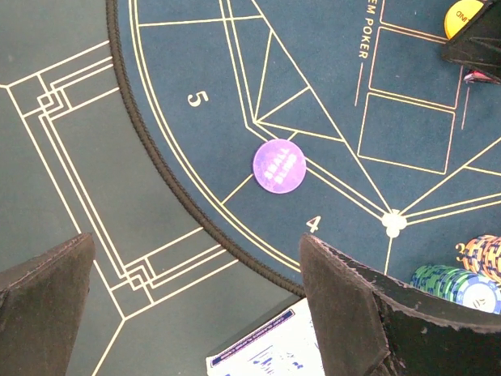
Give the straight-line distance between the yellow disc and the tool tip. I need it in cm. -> 35.5 centimeters
